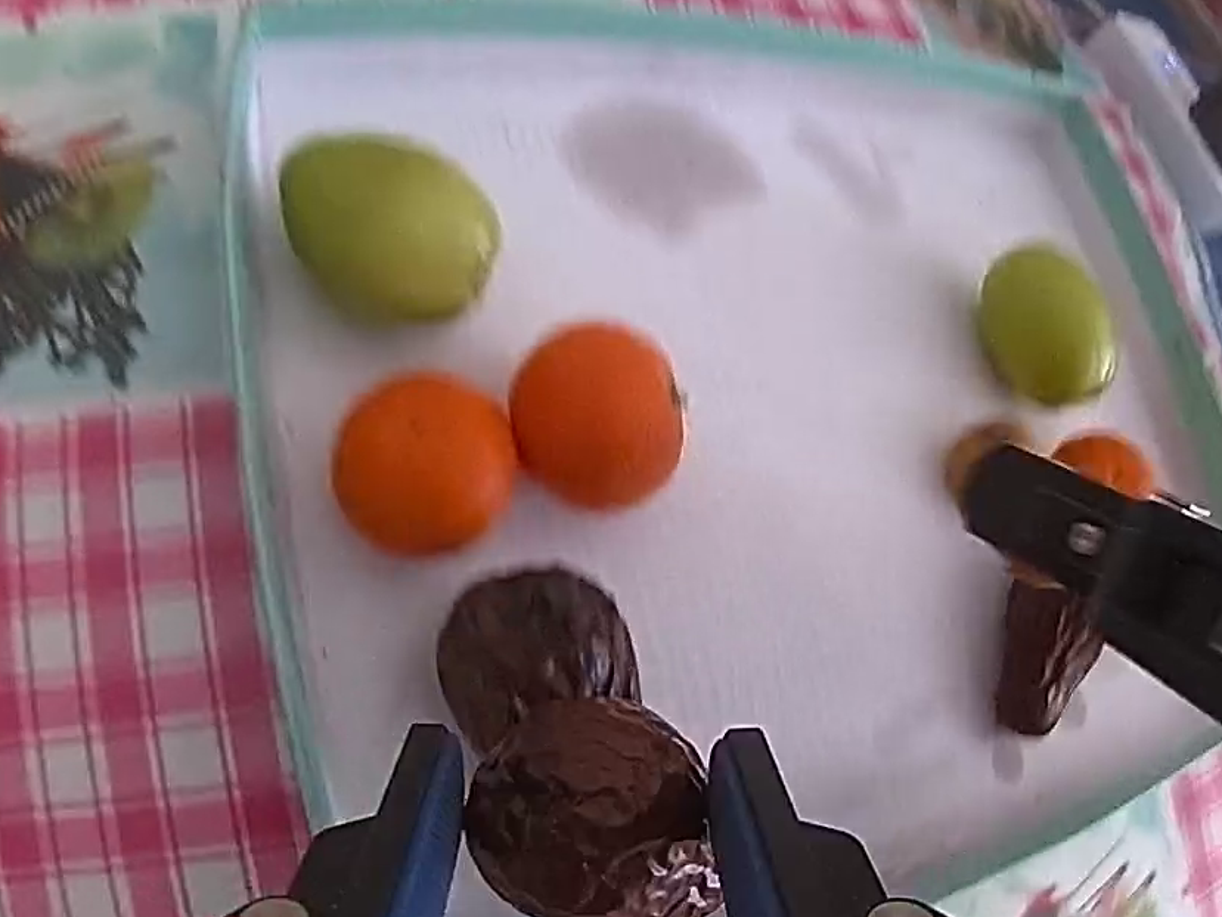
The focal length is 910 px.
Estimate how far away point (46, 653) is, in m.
0.156
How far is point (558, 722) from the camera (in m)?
0.123
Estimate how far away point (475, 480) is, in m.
0.162
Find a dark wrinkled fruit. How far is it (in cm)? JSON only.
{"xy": [523, 641], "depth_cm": 15.4}
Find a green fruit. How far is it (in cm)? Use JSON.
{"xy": [391, 228], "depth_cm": 16.7}
